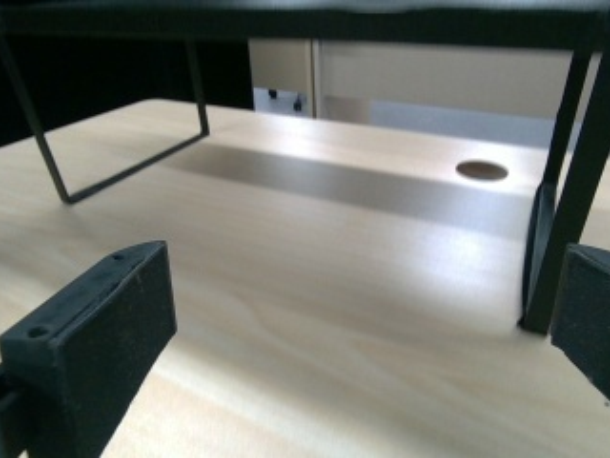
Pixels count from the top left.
1. Between the spot at column 288, row 126 and the spot at column 443, row 186, what's closest to the camera?
1. the spot at column 288, row 126
2. the spot at column 443, row 186
2.
2. camera to the spot at column 325, row 413 distance pls
1. 23.0 cm
2. 4.8 cm
3. 10.5 cm
1.
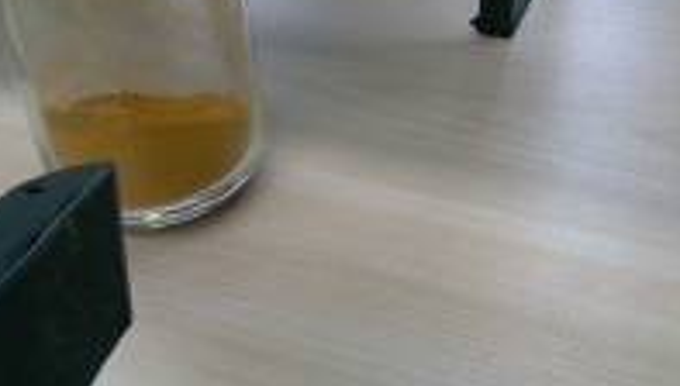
3. Between the spot at column 188, row 118 and the spot at column 557, row 70, what's closest to the camera?
1. the spot at column 188, row 118
2. the spot at column 557, row 70
1.
4. camera to the spot at column 150, row 25 distance pls
1. 4.5 cm
2. 9.7 cm
3. 21.0 cm
3.
